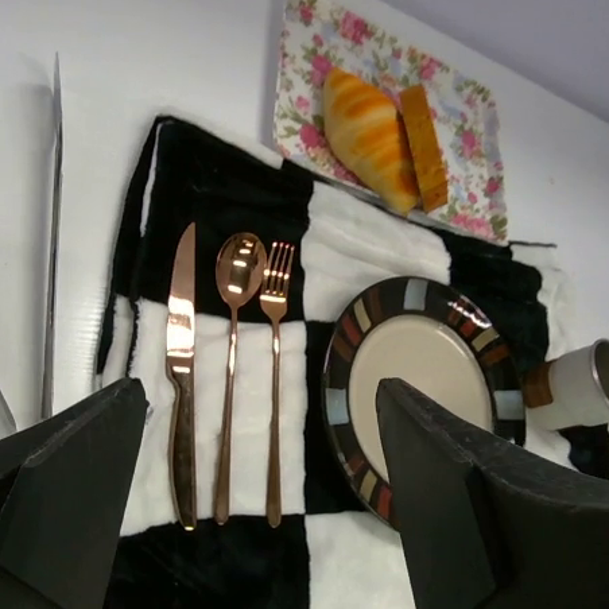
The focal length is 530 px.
If a marble started at the plate located at 411,329 and rolled straight toward the right edge of the photo, would it cross the photo's centre line?
Answer:
No
Would the centre of the photo get closer to the plate located at 411,329 if the plate located at 411,329 were nudged slightly leftward?
Answer:
Yes
